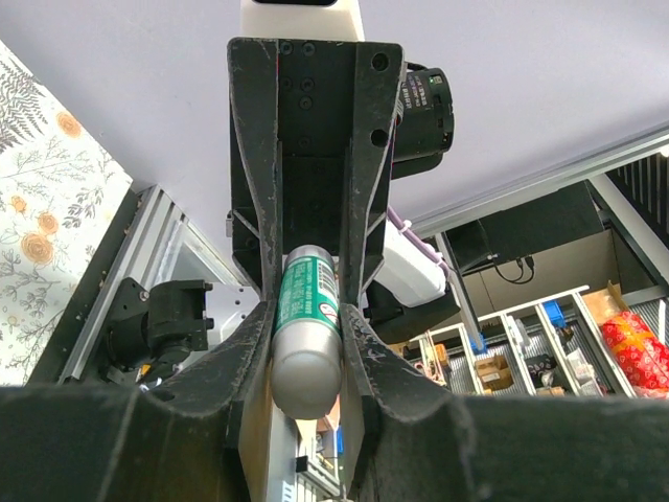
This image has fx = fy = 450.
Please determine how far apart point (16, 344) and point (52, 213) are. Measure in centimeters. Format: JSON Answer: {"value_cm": 18.0}
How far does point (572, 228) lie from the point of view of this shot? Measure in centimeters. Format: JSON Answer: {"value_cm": 90.8}
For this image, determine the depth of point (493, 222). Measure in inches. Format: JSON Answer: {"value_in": 38.0}
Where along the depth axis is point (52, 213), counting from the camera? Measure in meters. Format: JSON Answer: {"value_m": 0.551}
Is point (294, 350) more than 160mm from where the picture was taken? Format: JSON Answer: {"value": false}
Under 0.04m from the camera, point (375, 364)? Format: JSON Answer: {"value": false}
